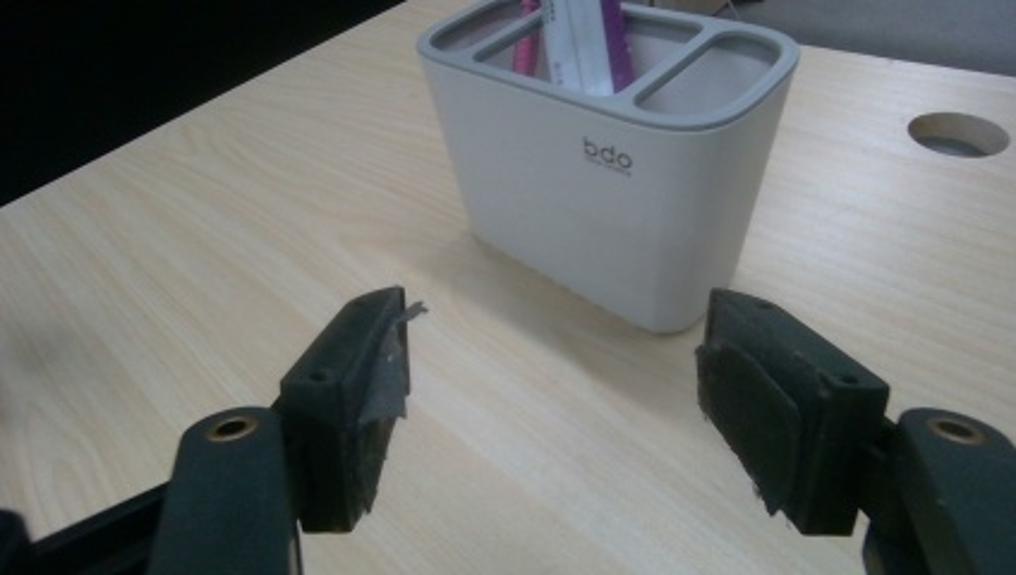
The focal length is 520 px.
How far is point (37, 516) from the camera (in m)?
0.224
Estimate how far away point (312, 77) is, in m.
0.491
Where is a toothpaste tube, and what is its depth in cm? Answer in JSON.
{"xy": [590, 58], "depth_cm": 22.2}
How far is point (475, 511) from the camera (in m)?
0.200
